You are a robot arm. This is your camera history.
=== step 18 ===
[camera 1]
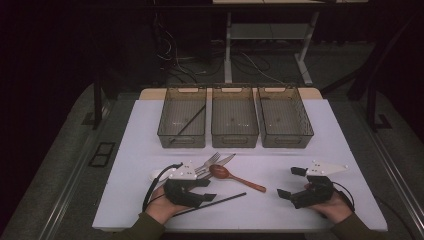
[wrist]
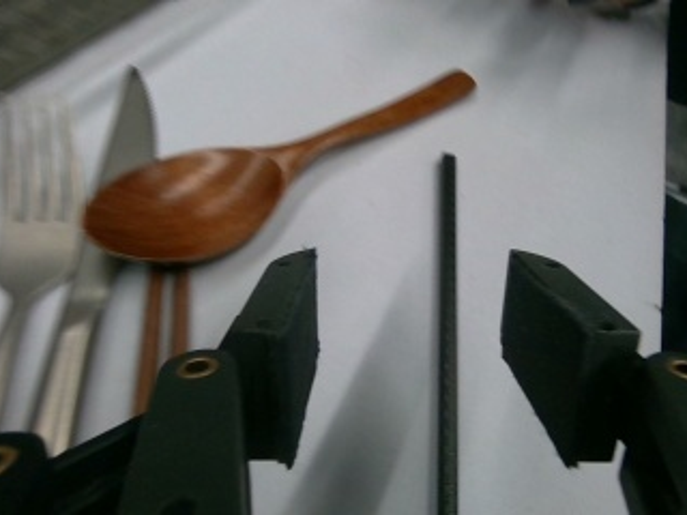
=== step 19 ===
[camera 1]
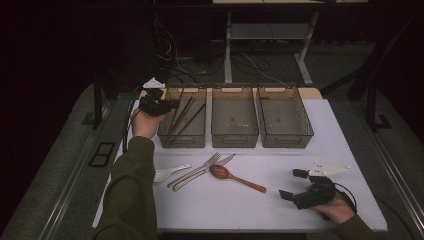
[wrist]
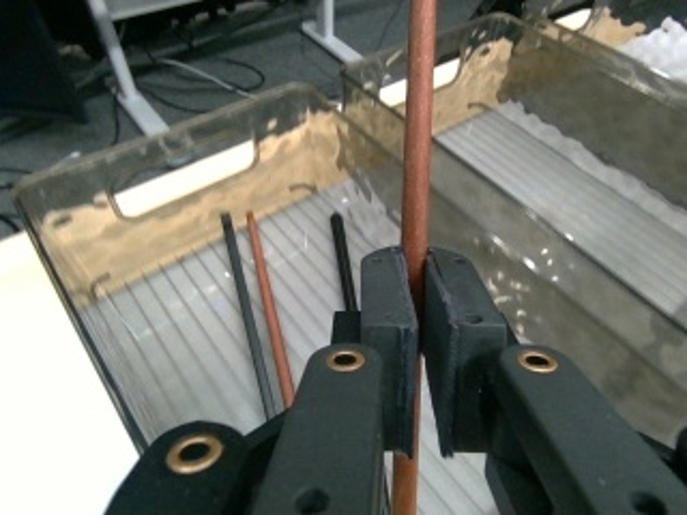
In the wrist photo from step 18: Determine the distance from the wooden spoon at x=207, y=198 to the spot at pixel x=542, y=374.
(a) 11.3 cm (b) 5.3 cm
(a) 11.3 cm
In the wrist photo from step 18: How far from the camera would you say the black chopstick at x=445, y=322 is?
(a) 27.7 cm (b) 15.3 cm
(b) 15.3 cm
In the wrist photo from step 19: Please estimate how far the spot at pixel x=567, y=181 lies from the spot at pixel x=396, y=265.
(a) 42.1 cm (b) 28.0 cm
(b) 28.0 cm
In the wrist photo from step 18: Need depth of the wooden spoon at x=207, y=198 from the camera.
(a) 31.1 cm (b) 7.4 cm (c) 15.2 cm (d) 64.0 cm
(c) 15.2 cm
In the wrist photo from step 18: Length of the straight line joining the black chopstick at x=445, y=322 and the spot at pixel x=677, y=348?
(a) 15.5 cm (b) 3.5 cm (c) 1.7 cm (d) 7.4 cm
(a) 15.5 cm
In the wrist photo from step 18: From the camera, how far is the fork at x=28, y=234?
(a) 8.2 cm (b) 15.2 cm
(b) 15.2 cm
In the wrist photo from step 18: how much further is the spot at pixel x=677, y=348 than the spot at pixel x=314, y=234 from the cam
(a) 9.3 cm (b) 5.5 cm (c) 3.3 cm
(b) 5.5 cm
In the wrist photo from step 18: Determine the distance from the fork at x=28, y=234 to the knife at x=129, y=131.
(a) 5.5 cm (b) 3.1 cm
(a) 5.5 cm
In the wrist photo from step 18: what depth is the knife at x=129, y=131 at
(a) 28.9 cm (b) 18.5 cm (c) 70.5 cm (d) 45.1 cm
(b) 18.5 cm
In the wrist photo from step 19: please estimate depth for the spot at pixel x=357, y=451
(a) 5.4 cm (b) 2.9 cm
(a) 5.4 cm
